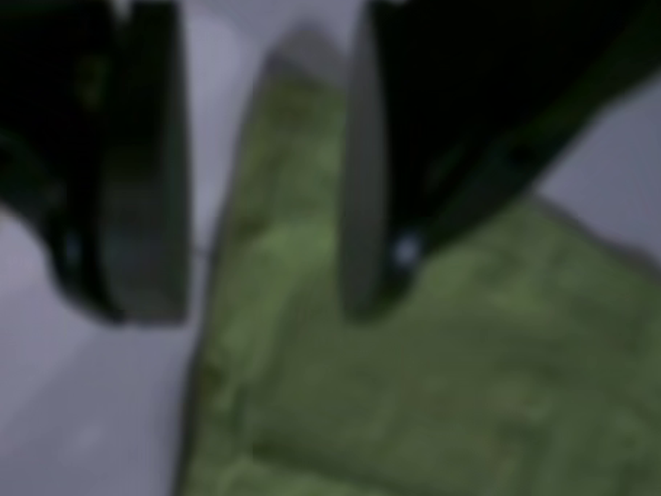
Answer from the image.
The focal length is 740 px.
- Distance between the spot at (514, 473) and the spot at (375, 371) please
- Estimated: 6.4 centimetres.
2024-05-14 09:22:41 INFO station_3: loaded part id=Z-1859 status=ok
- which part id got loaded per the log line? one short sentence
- The loaded part id is Z-1859.
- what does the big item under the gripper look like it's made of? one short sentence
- It looks like it's made of fabric.
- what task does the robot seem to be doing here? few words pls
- handling a piece of cloth
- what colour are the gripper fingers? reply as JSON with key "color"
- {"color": "black"}
